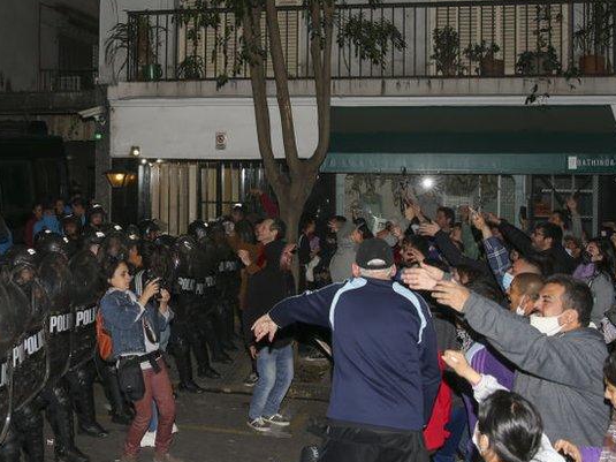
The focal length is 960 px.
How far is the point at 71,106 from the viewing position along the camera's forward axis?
66.5ft

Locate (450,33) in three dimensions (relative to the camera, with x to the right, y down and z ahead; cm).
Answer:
(258, -358, 1769)

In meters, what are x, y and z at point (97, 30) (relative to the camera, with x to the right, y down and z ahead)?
(-6.59, -6.28, 29.54)

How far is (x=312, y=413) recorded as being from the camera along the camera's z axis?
9.93 metres

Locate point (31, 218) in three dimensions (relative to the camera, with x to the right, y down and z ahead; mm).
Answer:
(-4529, -209, 15394)

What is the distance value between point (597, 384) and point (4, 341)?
324cm

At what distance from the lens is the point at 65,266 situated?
770cm

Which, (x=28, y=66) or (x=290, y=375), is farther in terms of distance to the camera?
(x=28, y=66)

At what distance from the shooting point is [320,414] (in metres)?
9.90

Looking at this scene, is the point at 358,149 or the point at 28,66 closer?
the point at 358,149

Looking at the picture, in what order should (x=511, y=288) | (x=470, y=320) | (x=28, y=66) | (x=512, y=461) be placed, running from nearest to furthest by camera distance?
(x=512, y=461) < (x=470, y=320) < (x=511, y=288) < (x=28, y=66)

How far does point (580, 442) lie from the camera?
5042 millimetres

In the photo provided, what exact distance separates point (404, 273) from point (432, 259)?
16.7 feet

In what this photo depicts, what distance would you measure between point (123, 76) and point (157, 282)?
11468mm

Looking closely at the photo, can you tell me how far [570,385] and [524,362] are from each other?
300mm

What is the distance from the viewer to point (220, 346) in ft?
40.6

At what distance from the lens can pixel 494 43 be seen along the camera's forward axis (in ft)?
57.8

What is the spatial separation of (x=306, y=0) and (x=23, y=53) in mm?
15148

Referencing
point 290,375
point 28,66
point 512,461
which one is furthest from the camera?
point 28,66

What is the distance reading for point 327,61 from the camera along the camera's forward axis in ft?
39.9

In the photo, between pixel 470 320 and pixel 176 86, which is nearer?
pixel 470 320

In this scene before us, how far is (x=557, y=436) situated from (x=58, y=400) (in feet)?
13.8

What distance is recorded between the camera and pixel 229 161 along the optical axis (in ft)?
59.3
